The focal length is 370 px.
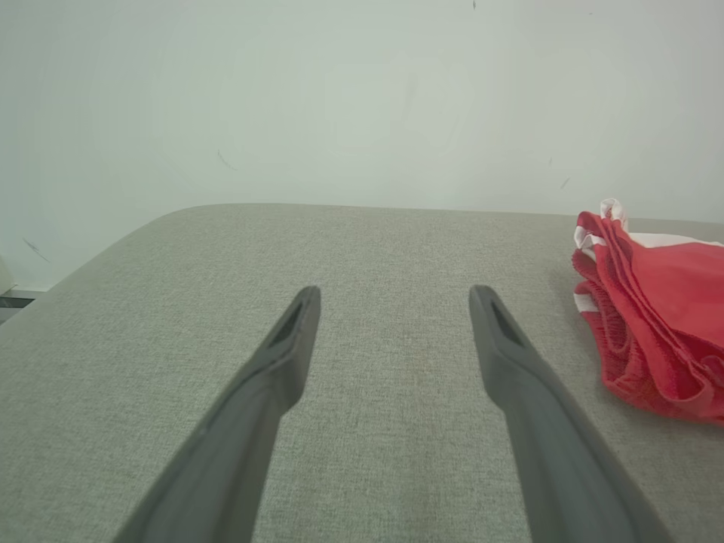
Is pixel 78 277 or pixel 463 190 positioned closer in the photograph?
pixel 78 277

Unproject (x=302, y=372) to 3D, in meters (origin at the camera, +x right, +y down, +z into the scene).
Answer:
(-0.014, 0.025, 0.088)

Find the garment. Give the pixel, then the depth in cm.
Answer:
(700,332), 18.8 cm

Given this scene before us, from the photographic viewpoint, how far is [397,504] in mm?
169

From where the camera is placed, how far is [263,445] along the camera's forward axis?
0.072 meters

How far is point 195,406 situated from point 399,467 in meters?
0.125

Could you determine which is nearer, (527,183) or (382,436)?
(382,436)

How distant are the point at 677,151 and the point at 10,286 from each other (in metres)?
1.323

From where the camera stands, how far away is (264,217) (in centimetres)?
45.5

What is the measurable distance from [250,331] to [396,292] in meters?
0.115

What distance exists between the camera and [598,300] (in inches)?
9.45

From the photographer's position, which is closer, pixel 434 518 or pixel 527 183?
pixel 434 518

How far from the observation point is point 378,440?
19.4cm

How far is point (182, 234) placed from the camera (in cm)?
42.4

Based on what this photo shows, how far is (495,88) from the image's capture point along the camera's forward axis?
0.554m

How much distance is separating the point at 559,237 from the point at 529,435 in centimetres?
37.5

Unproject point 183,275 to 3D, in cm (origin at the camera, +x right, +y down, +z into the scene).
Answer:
(-16.1, 0.4, 33.9)

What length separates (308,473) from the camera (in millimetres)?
183
